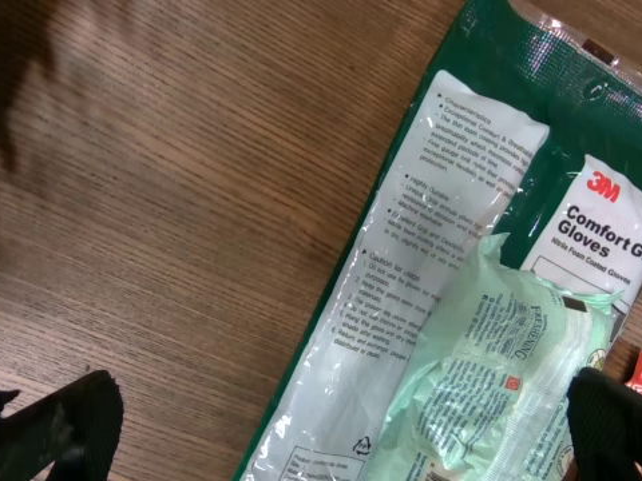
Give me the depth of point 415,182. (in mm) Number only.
175
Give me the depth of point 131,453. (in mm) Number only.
183
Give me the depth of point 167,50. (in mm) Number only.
169
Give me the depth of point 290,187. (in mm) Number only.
177
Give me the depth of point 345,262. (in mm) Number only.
180
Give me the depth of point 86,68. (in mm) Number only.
168
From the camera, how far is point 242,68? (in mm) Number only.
172
